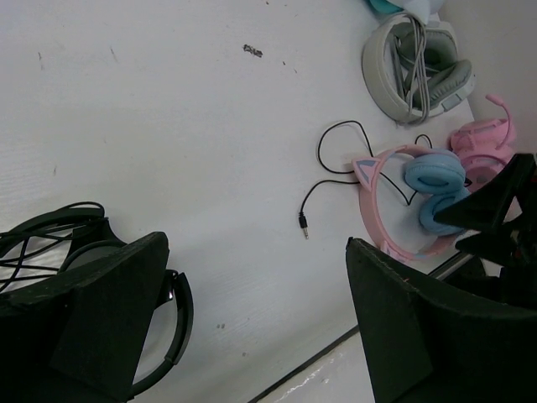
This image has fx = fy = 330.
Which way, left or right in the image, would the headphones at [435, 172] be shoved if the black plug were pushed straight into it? right
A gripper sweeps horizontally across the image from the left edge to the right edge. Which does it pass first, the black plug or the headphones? the black plug
